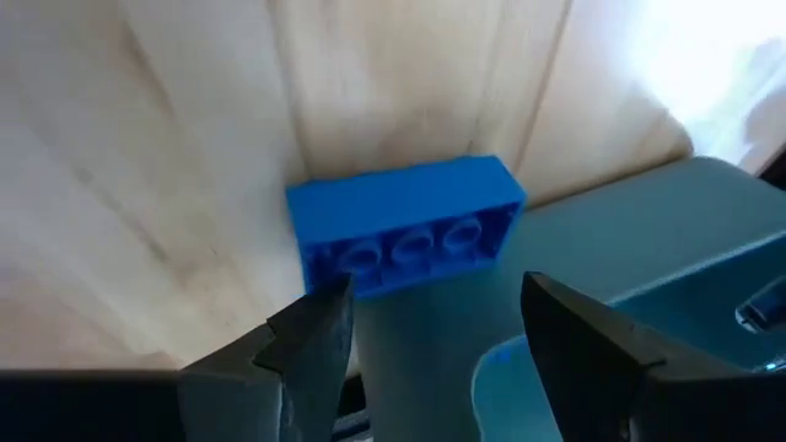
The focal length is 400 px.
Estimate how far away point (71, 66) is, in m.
0.070
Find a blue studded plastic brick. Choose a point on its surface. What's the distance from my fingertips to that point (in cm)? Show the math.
Where the fingertips would meet: at (437, 290), depth: about 10.9 cm
Blue studded plastic brick: at (408, 226), depth: about 10.5 cm
Forward = object depth - fingertip depth = 10.5 - 10.9 = -0.4 cm
Right of the fingertips: about -0.8 cm
Down from the fingertips: about -1.8 cm
Total distance = sqrt(forward^2 + right^2 + down^2) = sqrt((-0.4)^2 + (-0.8)^2 + (-1.8)^2) = 2.0 cm
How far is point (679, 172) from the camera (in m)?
0.162
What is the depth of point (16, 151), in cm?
7.8
